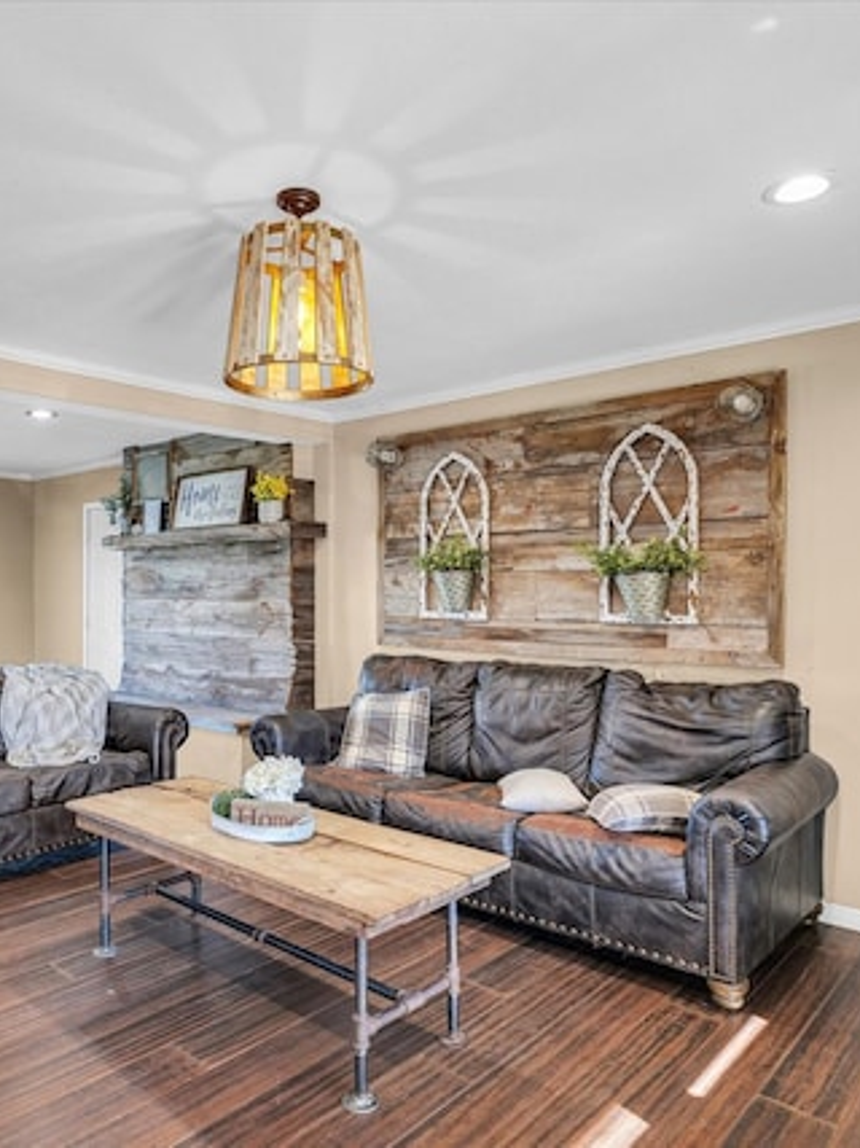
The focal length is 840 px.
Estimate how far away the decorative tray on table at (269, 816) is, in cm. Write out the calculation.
Endpoints: (211, 810), (315, 829)
True span ≈ 34.5 cm
Span in pixels = √((315 − 211)² + (829 − 810)²) = 106 px
Depth = focal length × true span ÷ span in pixels = 840 × 34.5 ÷ 106 = 273.4 cm
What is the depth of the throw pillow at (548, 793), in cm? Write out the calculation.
Endpoints: (498, 800), (588, 800)
True span ≈ 35.6 cm
Span in pixels = 588 − 498 = 90 px
Depth = focal length × true span ÷ span in pixels = 840 × 35.6 ÷ 90 = 332.3 cm
